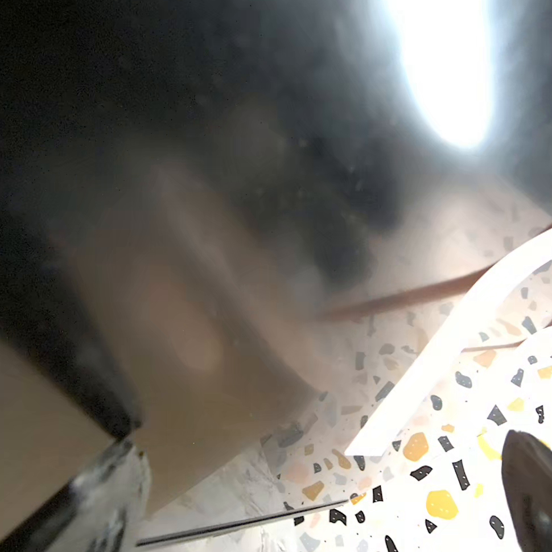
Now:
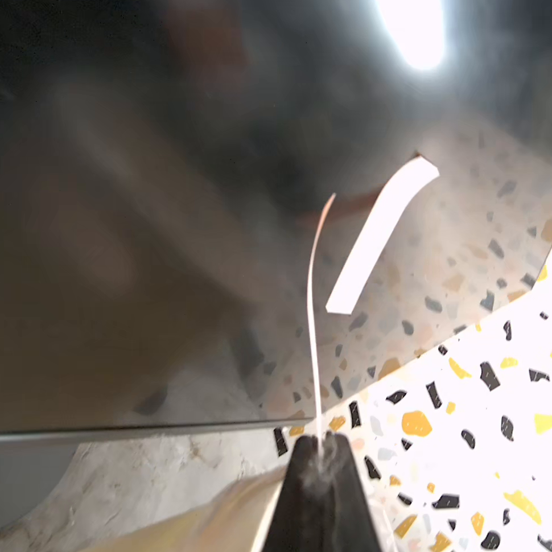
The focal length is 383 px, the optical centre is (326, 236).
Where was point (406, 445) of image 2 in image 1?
[430, 527]
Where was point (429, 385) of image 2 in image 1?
[456, 463]
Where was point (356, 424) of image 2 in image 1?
[377, 500]
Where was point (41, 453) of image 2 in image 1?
hidden
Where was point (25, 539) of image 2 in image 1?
out of view
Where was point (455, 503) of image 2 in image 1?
out of view
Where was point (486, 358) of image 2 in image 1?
hidden
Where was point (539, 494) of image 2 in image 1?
out of view
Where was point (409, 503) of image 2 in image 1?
out of view
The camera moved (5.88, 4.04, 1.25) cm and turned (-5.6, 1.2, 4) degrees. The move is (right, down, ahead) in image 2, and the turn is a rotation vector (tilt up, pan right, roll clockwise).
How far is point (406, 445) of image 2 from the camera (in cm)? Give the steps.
Same point in image 1: (430, 527)
Lens distortion: small, but non-square pixels can throw off triangulation
Depth ≈ 80.4 cm
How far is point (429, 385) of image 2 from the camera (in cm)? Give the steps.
Same point in image 1: (456, 463)
Lens distortion: small, but non-square pixels can throw off triangulation
Depth ≈ 82.0 cm
